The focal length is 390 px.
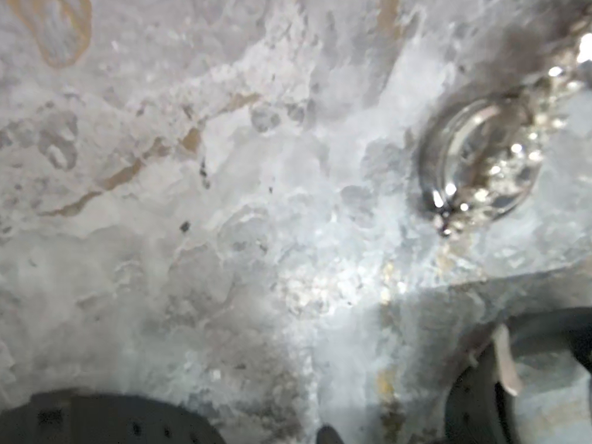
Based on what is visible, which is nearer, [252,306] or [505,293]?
[252,306]

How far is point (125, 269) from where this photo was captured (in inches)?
3.10

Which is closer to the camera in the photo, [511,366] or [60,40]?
[60,40]

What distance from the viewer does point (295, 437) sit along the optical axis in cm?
10.3

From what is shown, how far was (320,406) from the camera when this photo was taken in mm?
102

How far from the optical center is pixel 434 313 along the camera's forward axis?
105 mm

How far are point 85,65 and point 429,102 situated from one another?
0.070 m

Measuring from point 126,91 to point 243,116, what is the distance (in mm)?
23

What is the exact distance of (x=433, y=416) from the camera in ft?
0.374

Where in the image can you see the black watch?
(72, 443)

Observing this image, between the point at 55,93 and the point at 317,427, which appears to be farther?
the point at 317,427

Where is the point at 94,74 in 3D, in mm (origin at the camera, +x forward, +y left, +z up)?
(68, 37, 25)

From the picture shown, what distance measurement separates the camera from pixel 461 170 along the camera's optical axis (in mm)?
88

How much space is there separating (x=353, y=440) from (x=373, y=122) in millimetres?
78

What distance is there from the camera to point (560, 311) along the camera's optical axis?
0.103 meters

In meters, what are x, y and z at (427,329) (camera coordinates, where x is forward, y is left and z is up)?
(0.106, -0.033, -0.026)

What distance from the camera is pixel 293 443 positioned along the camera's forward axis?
10.3 centimetres

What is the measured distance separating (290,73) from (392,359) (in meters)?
0.071
